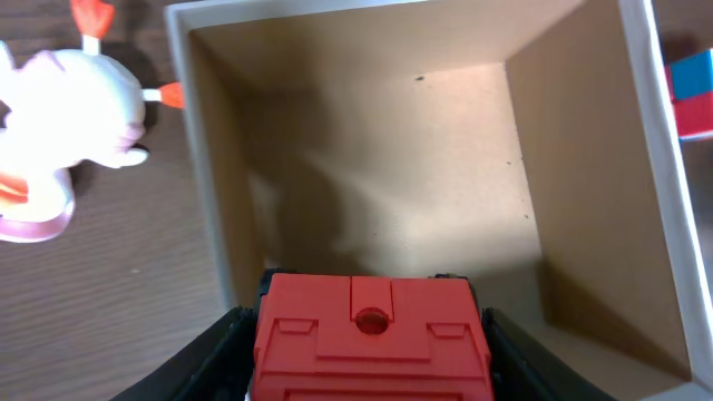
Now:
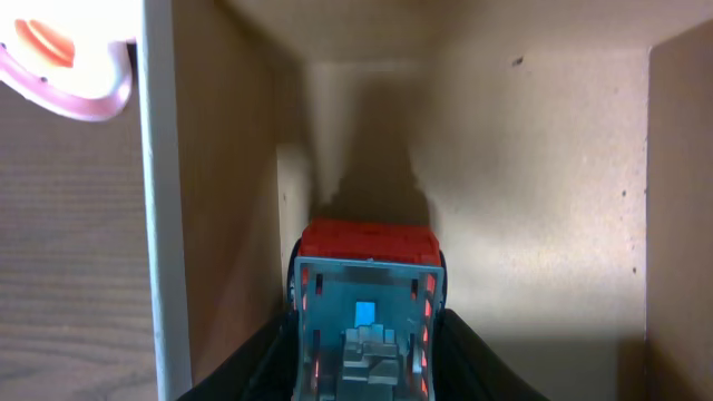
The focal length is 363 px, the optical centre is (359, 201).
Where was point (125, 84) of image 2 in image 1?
[71, 201]
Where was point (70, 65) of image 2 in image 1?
[26, 200]
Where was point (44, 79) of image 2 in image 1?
[1, 216]
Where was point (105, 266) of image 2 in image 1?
[78, 369]
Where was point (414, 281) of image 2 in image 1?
moved
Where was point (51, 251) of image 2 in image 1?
[15, 372]
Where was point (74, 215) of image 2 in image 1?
[35, 330]
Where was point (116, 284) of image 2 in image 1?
[93, 382]
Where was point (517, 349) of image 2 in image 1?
hidden
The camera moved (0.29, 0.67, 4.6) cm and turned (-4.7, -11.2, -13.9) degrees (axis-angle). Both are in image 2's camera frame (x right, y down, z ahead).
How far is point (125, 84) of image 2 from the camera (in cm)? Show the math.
In image 1: (71, 201)
Lens distortion: small
Without the rotation = (71, 201) rotated by (4.7, 11.2, 13.9) degrees = (180, 119)
Shift in x = 180 - 125 = 55 px
Pixels from centre = 180 - 359 = -179 px
Depth = (focal length * move right - pixels from centre * move ahead) / shift = (363 * 0.29 - (-179) * 4.6) / 55 = (105.27 - (-823.4)) / 55 = 928.67 / 55 = 16.9 cm
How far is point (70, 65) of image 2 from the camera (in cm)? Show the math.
In image 1: (26, 200)
Lens distortion: small
Without the rotation = (26, 200) rotated by (4.7, 11.2, 13.9) degrees = (146, 110)
Shift in x = 146 - 70 = 76 px
Pixels from centre = 146 - 359 = -213 px
Depth = (focal length * move right - pixels from centre * move ahead) / shift = (363 * 0.29 - (-213) * 4.6) / 76 = (105.27 - (-979.8)) / 76 = 1085.07 / 76 = 14.3 cm
